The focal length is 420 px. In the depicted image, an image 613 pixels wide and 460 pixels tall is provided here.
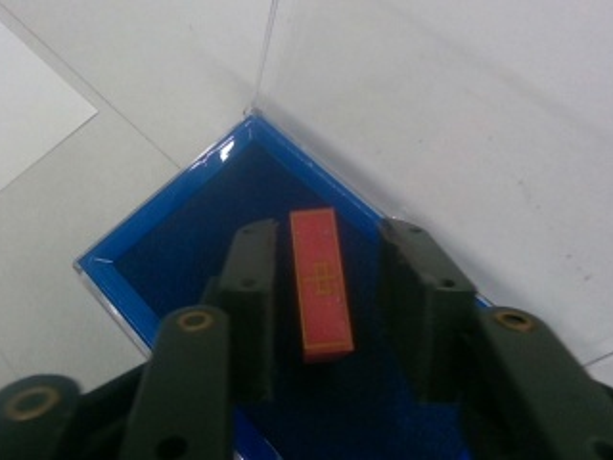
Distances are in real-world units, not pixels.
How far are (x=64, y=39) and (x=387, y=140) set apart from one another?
159mm

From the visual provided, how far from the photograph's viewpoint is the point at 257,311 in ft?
0.24

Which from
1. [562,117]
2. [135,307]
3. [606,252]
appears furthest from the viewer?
[562,117]

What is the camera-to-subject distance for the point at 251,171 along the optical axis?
5.84 inches

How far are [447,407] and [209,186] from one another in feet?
0.34

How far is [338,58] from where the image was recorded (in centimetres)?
18.6

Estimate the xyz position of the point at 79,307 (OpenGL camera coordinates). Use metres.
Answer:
(-0.082, -0.028, -0.147)

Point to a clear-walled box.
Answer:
[163,238]

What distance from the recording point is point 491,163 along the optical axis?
0.545ft

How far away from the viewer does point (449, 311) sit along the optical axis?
0.07 m

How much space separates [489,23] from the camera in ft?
0.63

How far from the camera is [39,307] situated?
147 millimetres

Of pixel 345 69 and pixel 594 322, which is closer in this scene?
pixel 594 322

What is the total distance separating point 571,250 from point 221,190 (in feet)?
0.42

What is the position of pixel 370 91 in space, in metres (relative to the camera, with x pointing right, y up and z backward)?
(0.027, 0.059, -0.179)

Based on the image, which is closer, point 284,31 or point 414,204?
point 414,204

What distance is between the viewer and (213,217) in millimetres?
142

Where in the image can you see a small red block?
[320, 282]

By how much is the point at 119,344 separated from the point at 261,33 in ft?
0.48
